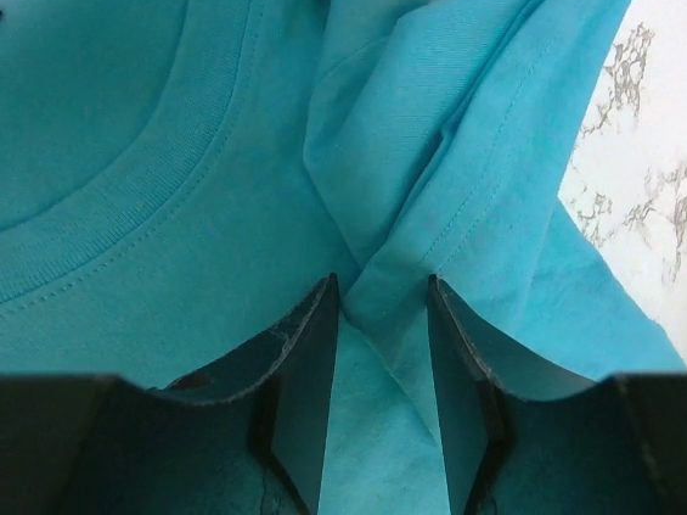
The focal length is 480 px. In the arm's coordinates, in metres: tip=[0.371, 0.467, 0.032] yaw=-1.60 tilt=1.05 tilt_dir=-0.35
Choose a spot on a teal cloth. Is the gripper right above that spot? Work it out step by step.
Teal cloth: pixel (247, 113)
Going straight down, the gripper lands at: (380, 290)
Error right in the picture ≈ -0.041 m
Error up in the picture ≈ 0.052 m
Picture right, in the arm's axes = (cos(yaw), sin(yaw)) = (cos(-1.60), sin(-1.60)) = (-0.029, -1.000)
Picture up, in the arm's axes = (-sin(yaw), cos(yaw)) = (1.000, -0.029)
Move = error right × picture right + error up × picture up = -0.041 × (-0.029, -1.000) + 0.052 × (1.000, -0.029) = (0.053, 0.039) m
New position = tip + move = (0.371, 0.467) + (0.053, 0.039) = (0.424, 0.506) m
Distance to move = √(0.053² + 0.039²) = 0.066 m
Lined up (within 0.02 m)? 0.066 ≥ 0.02, so no
